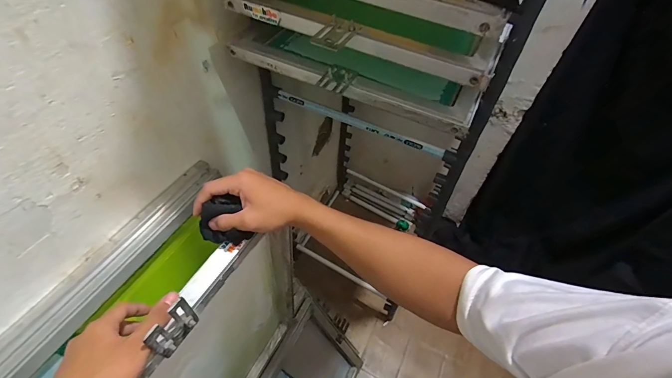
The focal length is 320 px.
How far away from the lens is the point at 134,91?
55.3 centimetres

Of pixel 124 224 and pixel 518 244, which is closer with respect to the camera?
pixel 124 224

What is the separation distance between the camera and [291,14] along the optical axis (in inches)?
21.07

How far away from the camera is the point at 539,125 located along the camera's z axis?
1.120m

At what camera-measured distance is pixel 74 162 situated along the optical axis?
19.96 inches

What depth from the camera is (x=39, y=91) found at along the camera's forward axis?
0.431 metres

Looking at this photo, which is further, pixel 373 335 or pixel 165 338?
pixel 373 335

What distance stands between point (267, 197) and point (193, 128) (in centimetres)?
39.7

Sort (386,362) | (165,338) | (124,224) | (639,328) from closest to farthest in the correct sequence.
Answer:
(639,328) < (165,338) < (124,224) < (386,362)

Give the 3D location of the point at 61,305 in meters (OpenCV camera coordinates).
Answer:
(-0.472, 0.200, 0.558)

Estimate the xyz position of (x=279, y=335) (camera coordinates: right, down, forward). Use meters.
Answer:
(-0.165, 0.426, 0.944)

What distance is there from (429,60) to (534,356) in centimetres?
38.5

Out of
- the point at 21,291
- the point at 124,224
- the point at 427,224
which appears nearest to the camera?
the point at 21,291

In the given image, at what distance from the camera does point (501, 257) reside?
1.544 m

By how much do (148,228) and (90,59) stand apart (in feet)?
1.087

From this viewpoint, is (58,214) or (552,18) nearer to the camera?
(58,214)

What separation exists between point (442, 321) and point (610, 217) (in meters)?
1.026

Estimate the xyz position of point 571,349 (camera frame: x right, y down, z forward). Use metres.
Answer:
(0.178, 0.121, 0.245)

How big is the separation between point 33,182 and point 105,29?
0.243 meters

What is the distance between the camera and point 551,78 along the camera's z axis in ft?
3.472

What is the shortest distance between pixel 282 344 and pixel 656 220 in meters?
1.157

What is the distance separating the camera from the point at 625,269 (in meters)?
0.989

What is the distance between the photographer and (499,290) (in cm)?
31.4
